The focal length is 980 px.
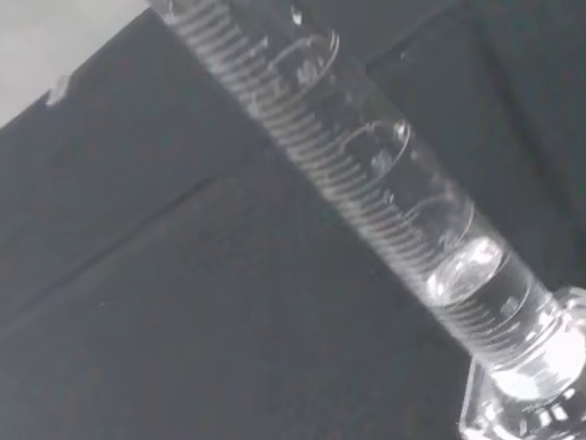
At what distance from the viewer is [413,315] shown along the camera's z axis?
347 mm

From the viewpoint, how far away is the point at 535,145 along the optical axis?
0.369m

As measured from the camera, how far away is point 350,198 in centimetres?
23.3

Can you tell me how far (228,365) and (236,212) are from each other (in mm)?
106

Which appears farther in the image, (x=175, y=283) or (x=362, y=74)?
(x=175, y=283)

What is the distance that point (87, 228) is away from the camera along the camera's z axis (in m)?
0.592

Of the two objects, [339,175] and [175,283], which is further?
[175,283]

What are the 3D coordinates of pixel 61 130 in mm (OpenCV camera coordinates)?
(-178, -69, 755)

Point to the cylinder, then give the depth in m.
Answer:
[392,207], 0.234 m

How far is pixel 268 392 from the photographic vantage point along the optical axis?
1.212 ft

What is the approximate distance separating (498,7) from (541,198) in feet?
0.467

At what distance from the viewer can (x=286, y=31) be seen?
0.208 metres

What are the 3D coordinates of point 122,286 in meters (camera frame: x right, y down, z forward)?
(-0.089, 0.035, 0.509)

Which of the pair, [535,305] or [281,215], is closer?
[535,305]

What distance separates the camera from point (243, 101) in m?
0.220

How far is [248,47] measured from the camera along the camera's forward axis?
0.207m

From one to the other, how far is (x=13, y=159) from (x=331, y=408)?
0.519 m

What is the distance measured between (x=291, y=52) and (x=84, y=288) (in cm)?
35.6
